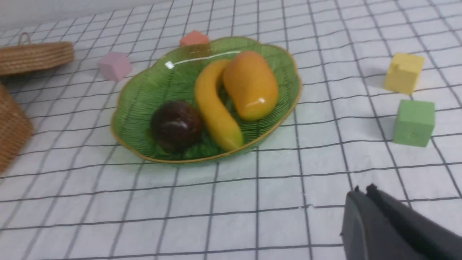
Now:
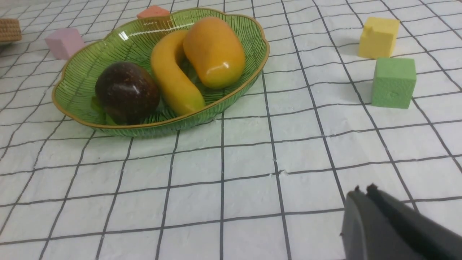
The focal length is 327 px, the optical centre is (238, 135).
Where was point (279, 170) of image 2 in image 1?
[307, 204]
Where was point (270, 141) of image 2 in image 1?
[299, 175]
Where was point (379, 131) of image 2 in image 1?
[398, 170]
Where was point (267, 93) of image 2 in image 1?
[297, 125]
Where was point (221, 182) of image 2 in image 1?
[255, 212]
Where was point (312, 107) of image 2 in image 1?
[338, 142]
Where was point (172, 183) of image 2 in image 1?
[214, 211]
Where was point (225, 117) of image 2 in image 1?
[259, 149]
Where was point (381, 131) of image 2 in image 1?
[400, 170]
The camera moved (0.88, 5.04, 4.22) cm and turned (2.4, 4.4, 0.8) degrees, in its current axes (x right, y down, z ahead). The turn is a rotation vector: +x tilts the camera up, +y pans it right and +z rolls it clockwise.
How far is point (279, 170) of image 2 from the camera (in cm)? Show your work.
Same point in image 1: (307, 204)
Lens distortion: small
With the camera's turn undone = (307, 204) rotated by (-2.4, -4.4, -0.8) degrees = (283, 217)
Parallax in y = 217 - 170 = 47 px
Pixels from centre = 217 - 135 = 82 px
Depth = (focal length · move down - pixels from centre · move ahead) / parallax = (327 · 5.04 - 82 · 4.22) / 47 = (1648.08 - 346.04) / 47 = 1302.04 / 47 = 27.7 cm
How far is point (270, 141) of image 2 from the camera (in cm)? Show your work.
Same point in image 1: (299, 175)
Lens distortion: small
With the camera's turn undone = (299, 175) rotated by (-2.4, -4.4, -0.8) degrees = (274, 188)
Parallax in y = 188 - 141 = 47 px
Pixels from centre = 188 - 135 = 53 px
Depth = (focal length · move down - pixels from centre · move ahead) / parallax = (327 · 5.04 - 53 · 4.22) / 47 = (1648.08 - 223.66) / 47 = 1424.42 / 47 = 30.3 cm
